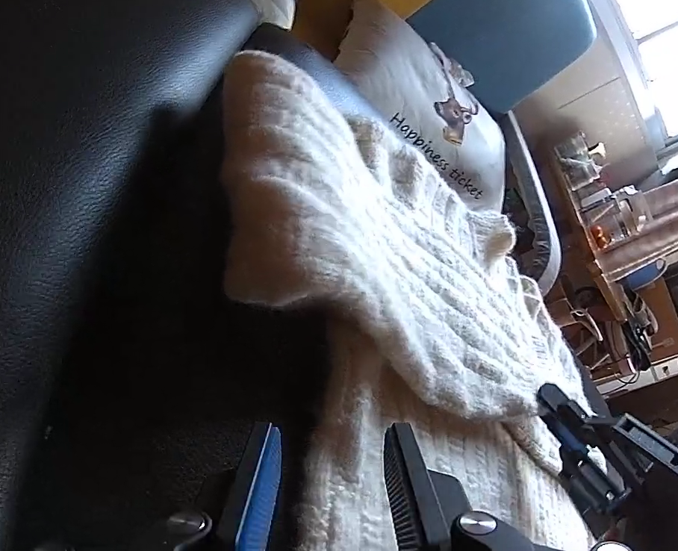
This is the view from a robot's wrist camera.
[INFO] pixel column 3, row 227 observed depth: 0.116m
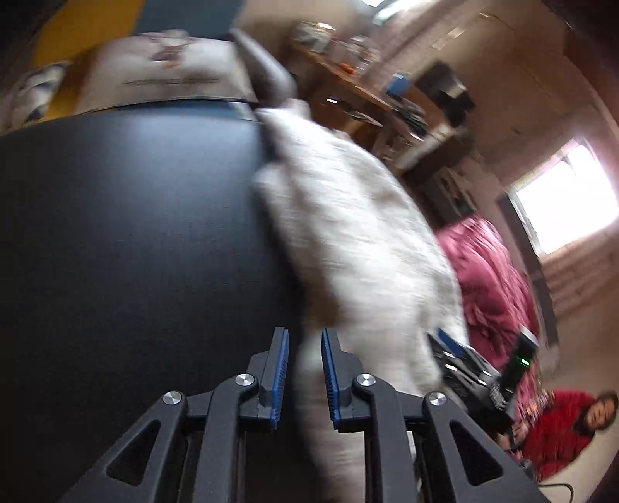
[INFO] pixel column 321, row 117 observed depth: 0.936m
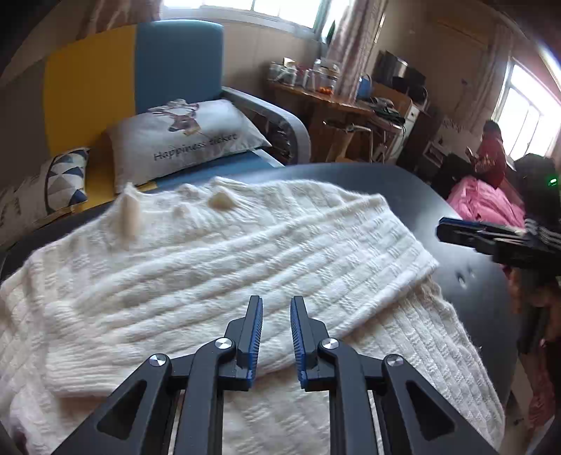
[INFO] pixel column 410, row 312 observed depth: 0.178m
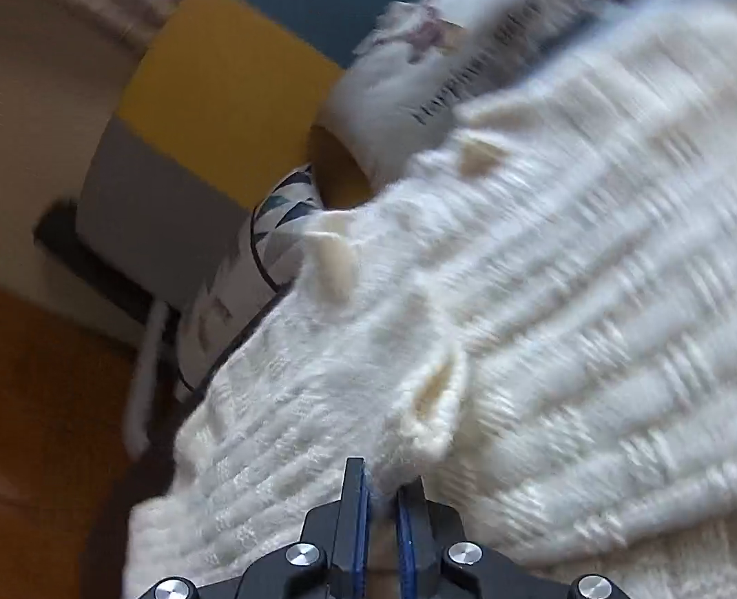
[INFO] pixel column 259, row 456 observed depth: 0.181m
